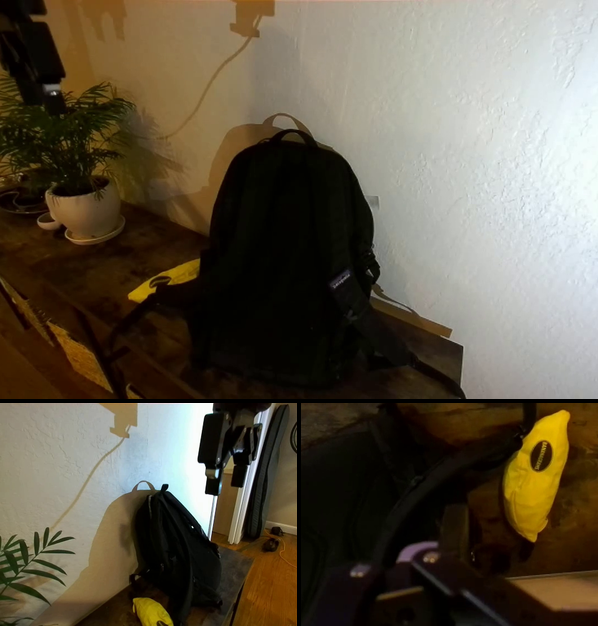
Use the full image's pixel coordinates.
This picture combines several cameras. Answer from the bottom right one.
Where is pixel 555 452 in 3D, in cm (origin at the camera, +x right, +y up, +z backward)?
(15.3, 9.0, -56.2)

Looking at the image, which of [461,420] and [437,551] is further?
[461,420]

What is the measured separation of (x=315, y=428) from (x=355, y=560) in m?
0.219

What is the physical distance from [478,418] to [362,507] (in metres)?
0.213

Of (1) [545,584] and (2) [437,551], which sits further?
(1) [545,584]

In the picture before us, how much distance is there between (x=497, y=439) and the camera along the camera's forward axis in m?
0.553

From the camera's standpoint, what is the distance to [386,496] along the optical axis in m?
0.579

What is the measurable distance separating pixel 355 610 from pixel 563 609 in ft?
2.035

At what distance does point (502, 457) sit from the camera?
58.6cm

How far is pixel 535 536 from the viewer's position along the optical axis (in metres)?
0.631

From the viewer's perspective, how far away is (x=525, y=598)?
0.090 m

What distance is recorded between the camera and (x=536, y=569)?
2.281 ft

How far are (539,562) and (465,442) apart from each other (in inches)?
9.67

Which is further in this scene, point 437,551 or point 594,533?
point 594,533

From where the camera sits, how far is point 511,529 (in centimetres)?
66.8

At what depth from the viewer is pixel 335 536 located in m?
0.587

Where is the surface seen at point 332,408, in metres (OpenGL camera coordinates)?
(-0.174, 0.160, -0.623)
